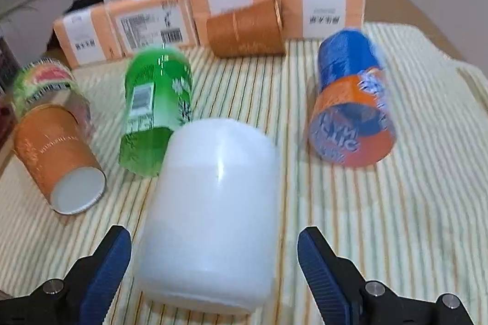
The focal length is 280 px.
The actual distance between the green bottle at pixel (159, 74) and the white cup at pixel (207, 250) is close to 16 centimetres.
For the green bottle, the width is 5 centimetres.
In camera coordinates, the green bottle has a depth of 23 centimetres.
